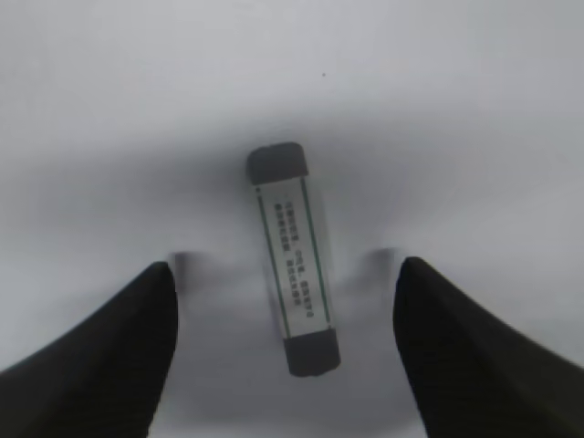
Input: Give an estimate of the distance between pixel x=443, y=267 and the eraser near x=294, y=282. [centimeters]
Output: 4.4
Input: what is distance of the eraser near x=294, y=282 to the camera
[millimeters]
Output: 118
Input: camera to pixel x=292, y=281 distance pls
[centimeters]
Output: 11.8
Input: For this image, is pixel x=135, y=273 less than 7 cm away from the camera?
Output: No.
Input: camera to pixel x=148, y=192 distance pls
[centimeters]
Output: 11.9
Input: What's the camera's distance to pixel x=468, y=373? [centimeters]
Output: 8.0
